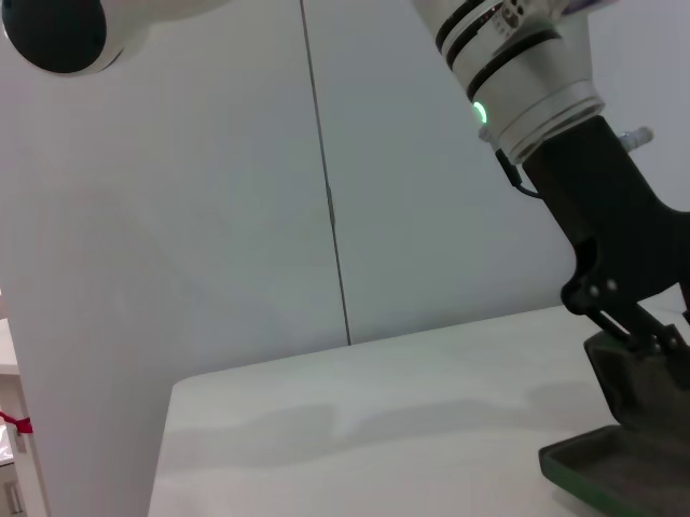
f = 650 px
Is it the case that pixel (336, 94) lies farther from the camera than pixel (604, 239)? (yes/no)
yes
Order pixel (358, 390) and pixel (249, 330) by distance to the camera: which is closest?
pixel (358, 390)
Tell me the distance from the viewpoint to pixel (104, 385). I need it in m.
~0.784 metres
